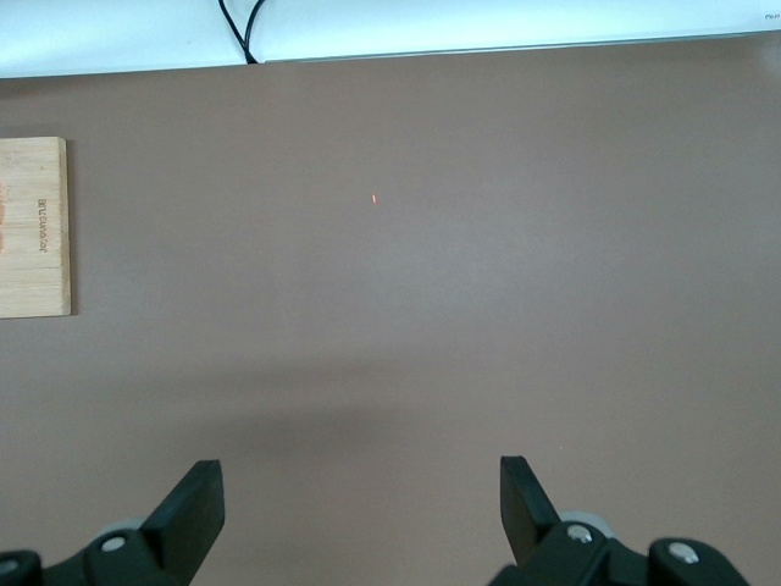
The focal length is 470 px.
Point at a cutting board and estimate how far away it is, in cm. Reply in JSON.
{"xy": [33, 170], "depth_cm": 62.4}
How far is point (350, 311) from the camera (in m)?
0.631
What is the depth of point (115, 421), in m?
0.628
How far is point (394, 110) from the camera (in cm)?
63.9
